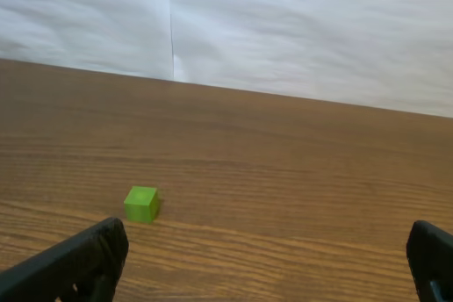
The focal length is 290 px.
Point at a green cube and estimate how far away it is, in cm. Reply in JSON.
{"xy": [140, 201], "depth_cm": 30.2}
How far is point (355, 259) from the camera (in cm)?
29.3
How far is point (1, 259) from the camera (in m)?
0.253
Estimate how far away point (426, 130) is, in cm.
56.6
